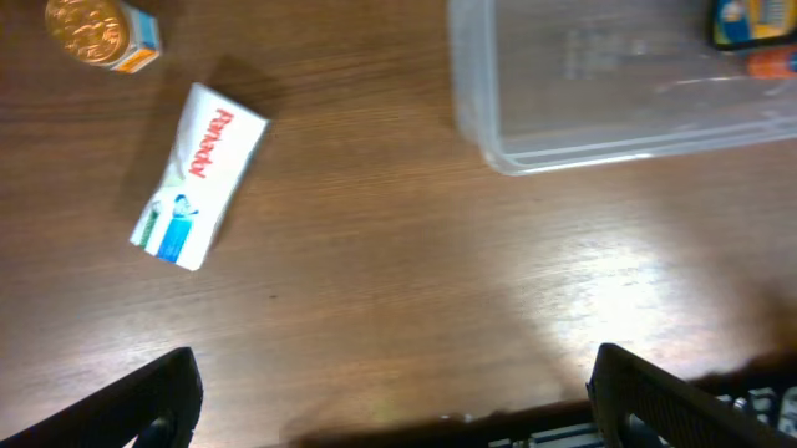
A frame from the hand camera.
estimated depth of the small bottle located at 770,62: 0.313 m.
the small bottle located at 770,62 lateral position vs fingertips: Right 0.289 m.
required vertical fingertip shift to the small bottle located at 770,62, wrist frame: Up 0.048 m.
